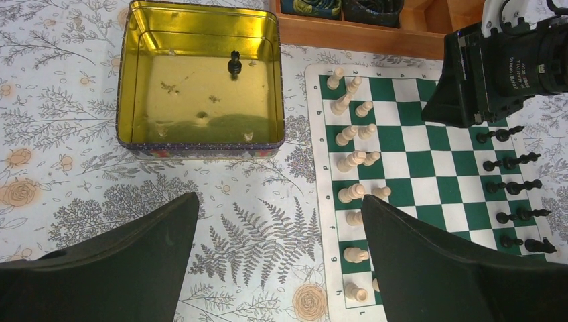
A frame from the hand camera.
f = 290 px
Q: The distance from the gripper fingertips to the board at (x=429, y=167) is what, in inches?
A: 12 in
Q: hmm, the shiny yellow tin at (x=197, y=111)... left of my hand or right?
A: left
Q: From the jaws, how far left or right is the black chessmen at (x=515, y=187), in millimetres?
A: 324 mm to the right
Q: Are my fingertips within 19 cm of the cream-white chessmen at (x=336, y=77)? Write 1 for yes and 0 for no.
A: 0
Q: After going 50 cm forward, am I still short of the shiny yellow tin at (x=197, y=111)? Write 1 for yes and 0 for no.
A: 0
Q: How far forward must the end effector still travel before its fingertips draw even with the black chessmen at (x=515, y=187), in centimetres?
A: 15 cm
